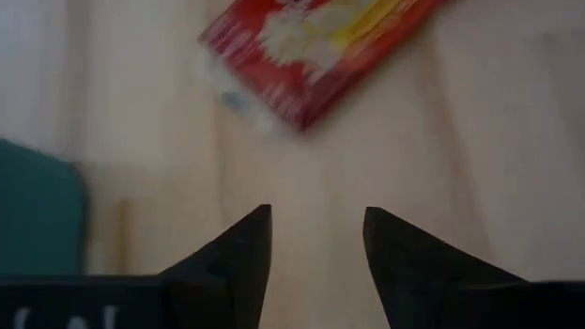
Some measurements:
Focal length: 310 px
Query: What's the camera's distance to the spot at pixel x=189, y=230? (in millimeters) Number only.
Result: 198
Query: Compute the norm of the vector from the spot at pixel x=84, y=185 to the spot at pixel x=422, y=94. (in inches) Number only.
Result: 9.7
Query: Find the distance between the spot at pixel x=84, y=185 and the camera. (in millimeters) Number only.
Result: 231
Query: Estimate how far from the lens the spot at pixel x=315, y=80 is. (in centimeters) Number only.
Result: 18.1
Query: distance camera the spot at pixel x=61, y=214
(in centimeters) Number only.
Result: 20.6
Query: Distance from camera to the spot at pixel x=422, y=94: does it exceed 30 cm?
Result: No
